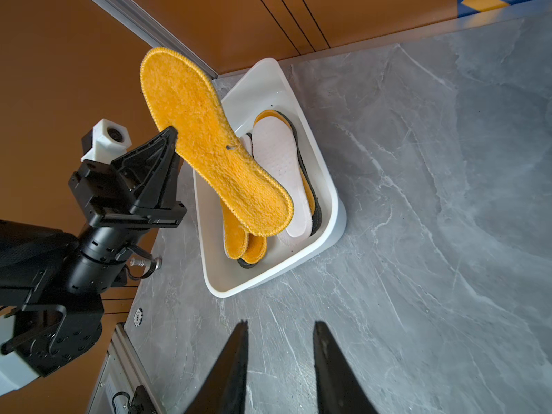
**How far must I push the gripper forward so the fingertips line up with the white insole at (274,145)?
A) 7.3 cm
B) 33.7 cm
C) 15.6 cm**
B) 33.7 cm

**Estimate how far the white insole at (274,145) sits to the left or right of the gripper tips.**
Left by 1.3 cm

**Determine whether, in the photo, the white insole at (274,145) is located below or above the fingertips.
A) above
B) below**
A) above

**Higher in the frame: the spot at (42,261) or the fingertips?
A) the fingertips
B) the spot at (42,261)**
B) the spot at (42,261)

